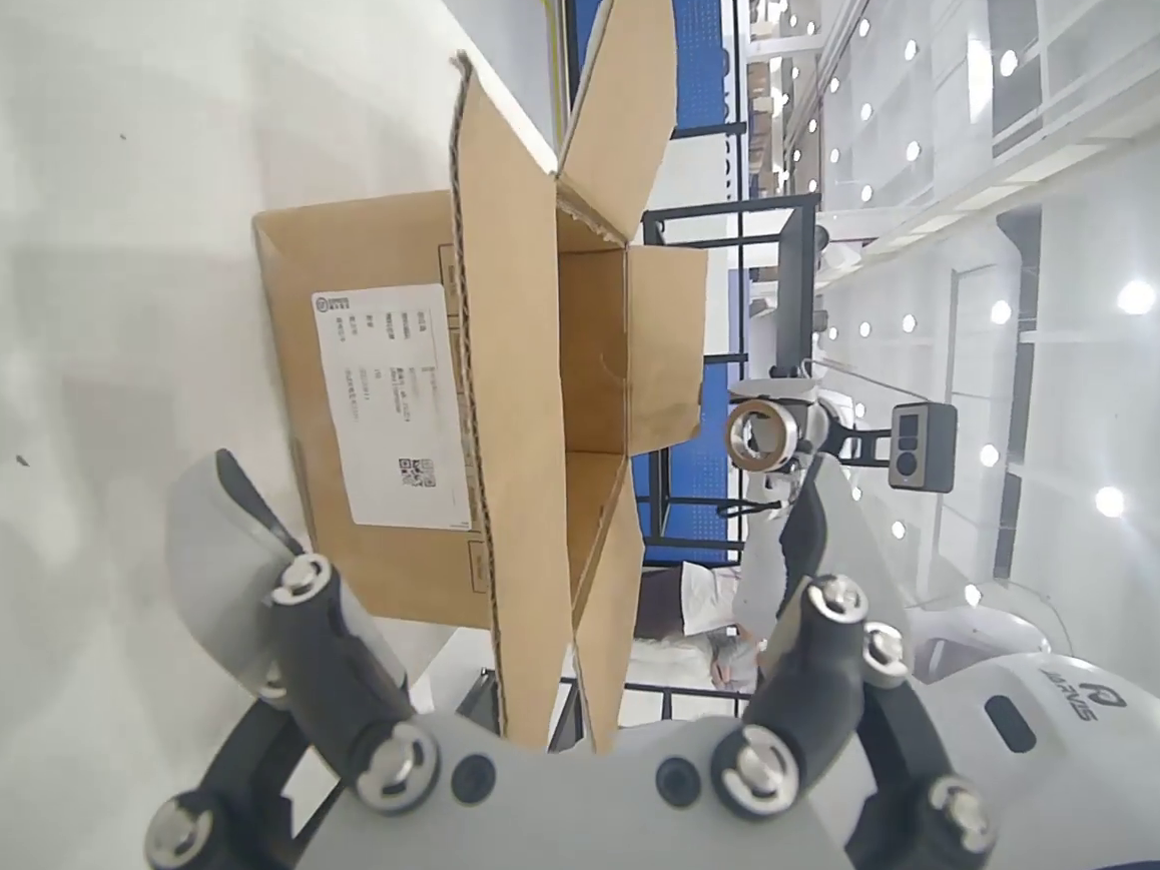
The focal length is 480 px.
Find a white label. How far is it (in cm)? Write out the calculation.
Pixel: (387, 343)
Edge pixels: (377, 289), (406, 526)
Size in the image = sqrt((406 - 377)^2 + (526 - 289)^2) = 239 px
Real size ≈ 12.2 cm
Distance = focal length * real size / size in the image = 480 * 12.2 / 239 = 24.5 cm
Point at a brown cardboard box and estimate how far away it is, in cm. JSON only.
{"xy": [427, 302], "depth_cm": 22.3}
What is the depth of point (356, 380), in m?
0.24
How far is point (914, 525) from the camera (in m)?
5.32
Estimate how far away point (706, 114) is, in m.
2.85
